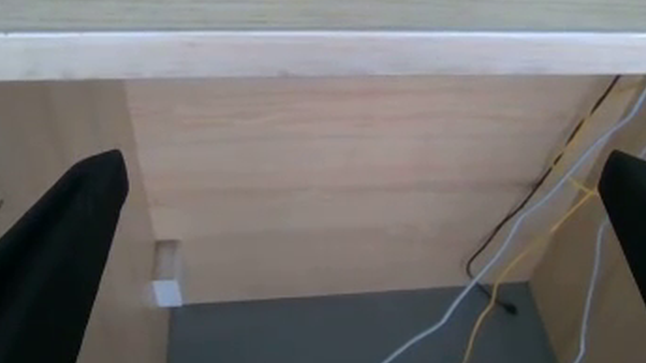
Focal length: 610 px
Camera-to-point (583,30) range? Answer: 20.7 centimeters.
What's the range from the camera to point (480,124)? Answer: 92.8 centimeters.
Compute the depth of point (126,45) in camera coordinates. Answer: 17.8 centimeters.
